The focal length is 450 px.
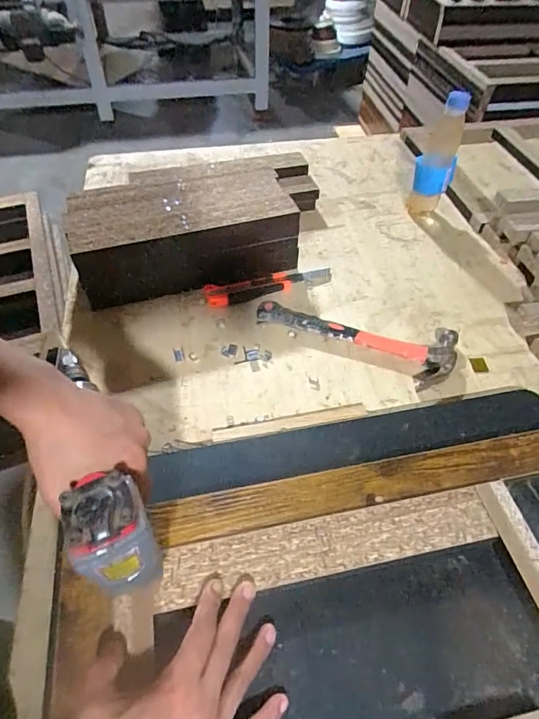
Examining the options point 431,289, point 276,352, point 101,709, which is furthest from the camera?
point 431,289

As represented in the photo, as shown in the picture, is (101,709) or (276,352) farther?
(276,352)

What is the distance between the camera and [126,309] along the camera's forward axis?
0.654 m

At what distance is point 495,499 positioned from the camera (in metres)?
0.444

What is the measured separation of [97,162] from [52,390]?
2.540ft

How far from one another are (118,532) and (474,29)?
2.706 meters

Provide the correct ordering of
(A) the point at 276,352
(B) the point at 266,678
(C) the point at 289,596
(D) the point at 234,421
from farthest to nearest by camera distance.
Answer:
(A) the point at 276,352 > (D) the point at 234,421 > (C) the point at 289,596 > (B) the point at 266,678

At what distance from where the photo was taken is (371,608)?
397 millimetres

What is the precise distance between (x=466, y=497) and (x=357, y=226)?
0.526 meters

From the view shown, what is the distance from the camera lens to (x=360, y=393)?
0.566 meters

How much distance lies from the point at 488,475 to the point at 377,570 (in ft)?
0.502

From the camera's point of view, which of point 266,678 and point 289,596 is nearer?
point 266,678

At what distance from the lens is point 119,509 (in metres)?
0.279

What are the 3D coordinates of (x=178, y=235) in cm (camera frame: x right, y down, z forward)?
(-12.3, -16.8, 61.5)

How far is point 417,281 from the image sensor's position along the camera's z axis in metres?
0.710

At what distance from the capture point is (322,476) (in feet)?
1.505

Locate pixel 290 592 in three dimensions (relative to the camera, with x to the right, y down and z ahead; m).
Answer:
(0.019, 0.206, 0.401)

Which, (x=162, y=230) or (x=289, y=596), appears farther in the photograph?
(x=162, y=230)

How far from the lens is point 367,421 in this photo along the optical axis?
52.0 cm

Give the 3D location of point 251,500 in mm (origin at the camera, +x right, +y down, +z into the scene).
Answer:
(-18, 137, 441)

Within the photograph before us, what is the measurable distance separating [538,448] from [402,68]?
2.453 m

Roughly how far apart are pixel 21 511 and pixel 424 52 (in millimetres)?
2536

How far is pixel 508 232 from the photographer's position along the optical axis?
2.415ft
